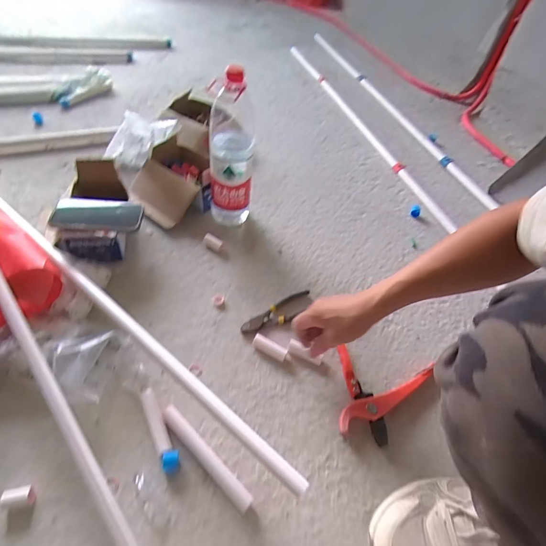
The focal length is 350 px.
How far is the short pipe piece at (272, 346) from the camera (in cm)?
60.7
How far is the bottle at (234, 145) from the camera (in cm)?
72.0
